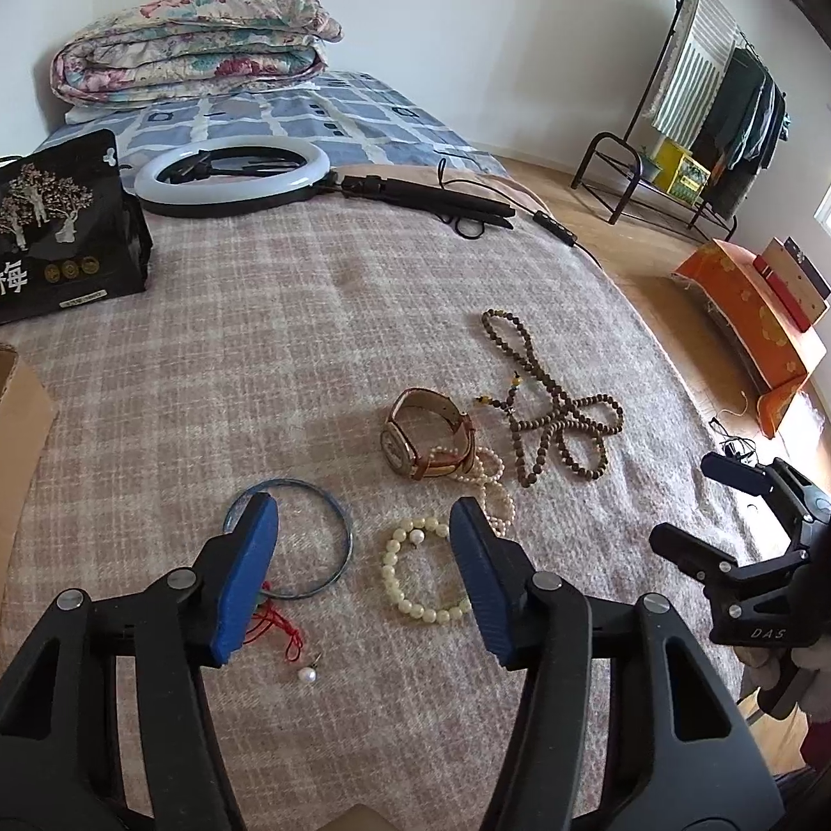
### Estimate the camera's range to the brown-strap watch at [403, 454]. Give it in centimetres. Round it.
22 cm.

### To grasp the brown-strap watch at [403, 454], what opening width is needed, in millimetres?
58 mm.

